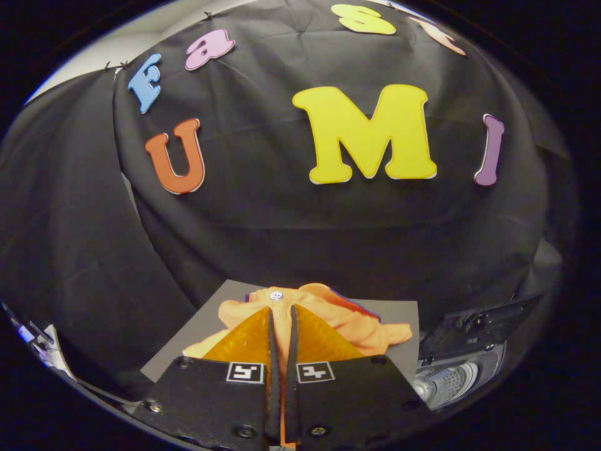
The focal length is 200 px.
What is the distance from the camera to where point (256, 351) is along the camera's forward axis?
7.9 cm

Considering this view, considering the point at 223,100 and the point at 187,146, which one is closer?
the point at 223,100

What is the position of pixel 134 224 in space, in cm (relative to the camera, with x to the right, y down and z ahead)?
(-76.3, -0.9, 70.0)

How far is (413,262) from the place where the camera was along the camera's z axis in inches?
25.81

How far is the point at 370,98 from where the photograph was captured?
1.277 ft

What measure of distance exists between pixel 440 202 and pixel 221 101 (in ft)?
2.52

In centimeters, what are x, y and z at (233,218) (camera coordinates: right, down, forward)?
(-24.1, -2.8, 69.8)

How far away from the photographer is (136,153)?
615mm

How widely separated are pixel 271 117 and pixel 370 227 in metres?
0.48

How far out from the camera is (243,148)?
0.55 meters

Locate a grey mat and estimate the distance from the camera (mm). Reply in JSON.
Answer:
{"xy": [399, 312], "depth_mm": 263}

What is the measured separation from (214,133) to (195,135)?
87mm

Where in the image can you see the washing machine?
[446, 383]

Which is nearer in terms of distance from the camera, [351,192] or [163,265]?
[351,192]

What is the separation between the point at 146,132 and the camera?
574 millimetres

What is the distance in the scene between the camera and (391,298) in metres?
0.79

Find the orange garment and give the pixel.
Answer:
[342, 326]

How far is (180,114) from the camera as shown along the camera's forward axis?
515mm

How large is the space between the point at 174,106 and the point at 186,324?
792 millimetres

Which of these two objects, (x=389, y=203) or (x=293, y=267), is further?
(x=293, y=267)
